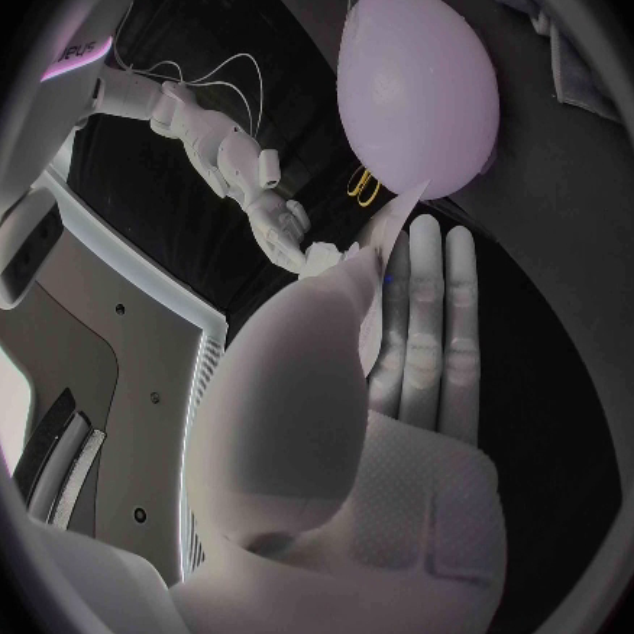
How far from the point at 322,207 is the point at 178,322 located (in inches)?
52.54

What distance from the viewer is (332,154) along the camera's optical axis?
1.00 meters

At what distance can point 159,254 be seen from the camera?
130.7 centimetres

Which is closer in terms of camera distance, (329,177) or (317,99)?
(317,99)

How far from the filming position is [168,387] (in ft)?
3.82

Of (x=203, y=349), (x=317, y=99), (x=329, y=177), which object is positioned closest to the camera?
(x=317, y=99)

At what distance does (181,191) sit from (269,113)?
0.69 m

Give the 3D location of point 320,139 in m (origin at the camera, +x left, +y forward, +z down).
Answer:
(-0.013, 0.947, -0.810)

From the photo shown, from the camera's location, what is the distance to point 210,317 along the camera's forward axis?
1669mm

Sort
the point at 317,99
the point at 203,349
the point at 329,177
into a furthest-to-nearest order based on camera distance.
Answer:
the point at 203,349
the point at 329,177
the point at 317,99

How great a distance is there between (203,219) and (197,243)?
19.5 cm

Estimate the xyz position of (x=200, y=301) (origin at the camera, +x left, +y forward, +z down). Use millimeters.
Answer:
(1073, 1630, -108)

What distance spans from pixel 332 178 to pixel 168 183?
1.07 metres

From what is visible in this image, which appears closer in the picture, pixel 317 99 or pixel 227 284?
pixel 317 99

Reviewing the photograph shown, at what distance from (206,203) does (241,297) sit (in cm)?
72.0

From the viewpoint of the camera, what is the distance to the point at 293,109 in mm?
827

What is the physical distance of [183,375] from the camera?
129.3 centimetres

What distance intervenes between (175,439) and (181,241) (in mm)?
1153

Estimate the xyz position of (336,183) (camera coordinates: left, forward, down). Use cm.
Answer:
(-11.7, 111.0, -66.8)

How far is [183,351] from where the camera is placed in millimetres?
1360

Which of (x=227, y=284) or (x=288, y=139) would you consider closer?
(x=288, y=139)

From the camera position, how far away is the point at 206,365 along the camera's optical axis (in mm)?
1485

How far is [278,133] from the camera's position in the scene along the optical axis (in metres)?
0.91
